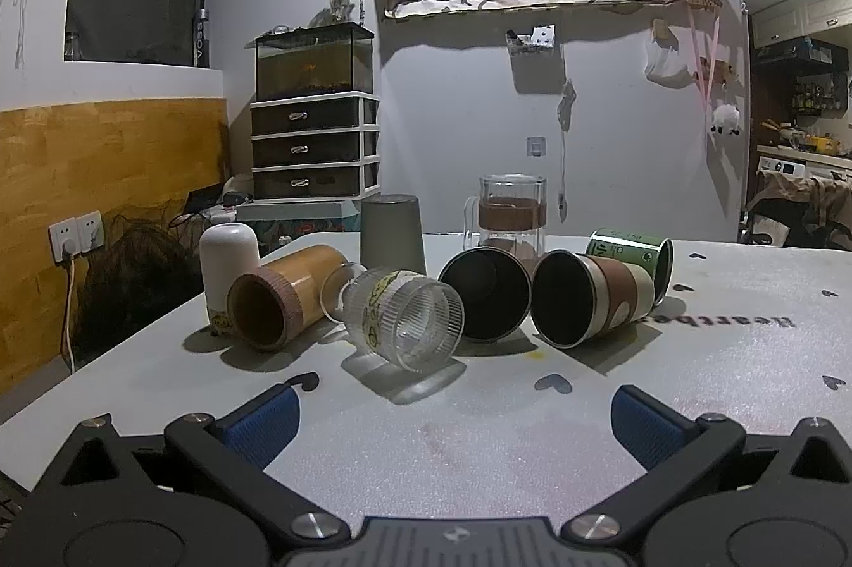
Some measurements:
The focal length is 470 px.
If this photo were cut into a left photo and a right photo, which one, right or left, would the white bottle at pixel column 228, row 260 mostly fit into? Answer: left
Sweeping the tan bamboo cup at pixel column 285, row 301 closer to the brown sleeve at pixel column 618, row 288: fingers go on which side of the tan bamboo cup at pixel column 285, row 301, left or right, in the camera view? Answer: left
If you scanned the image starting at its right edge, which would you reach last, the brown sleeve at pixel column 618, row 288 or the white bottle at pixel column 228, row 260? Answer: the white bottle
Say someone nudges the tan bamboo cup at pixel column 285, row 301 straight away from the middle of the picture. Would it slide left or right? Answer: left
